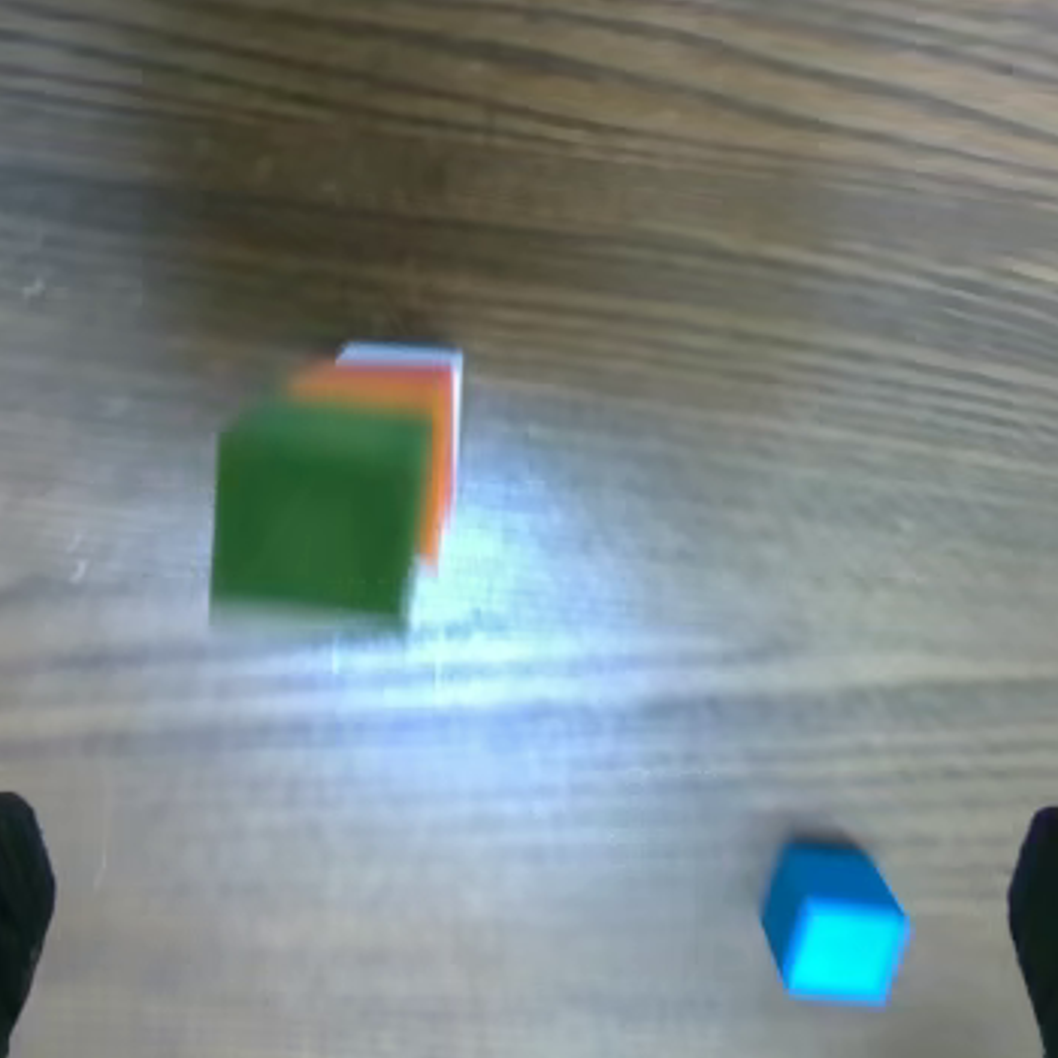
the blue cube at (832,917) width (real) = 4 cm.
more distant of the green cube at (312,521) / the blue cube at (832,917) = The blue cube.
